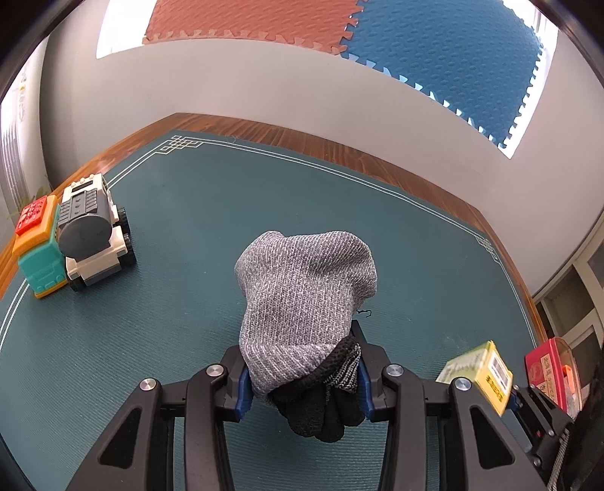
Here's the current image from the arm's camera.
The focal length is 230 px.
**Question:** I want to know how far the grey sock at pixel (x=306, y=295) is from the camera. (Unit: millimeters) Digits only.
**Answer:** 97

**Question:** Which sits in front relative to the camera, the spot at (x=379, y=190) or the spot at (x=446, y=166)?
**Answer:** spot at (x=379, y=190)

**Question:** How far is the spot at (x=314, y=99) from me, looking through this camera, in millimeters? Digits only.
**Answer:** 461

**Question:** Of the two, the spot at (x=343, y=241) and the spot at (x=323, y=80), which is closest to the camera?
**Answer:** spot at (x=343, y=241)

**Question:** how far past the spot at (x=354, y=291) is the spot at (x=392, y=198), depth-wise
(Unit: millimeters) Digits only.
**Answer:** 276

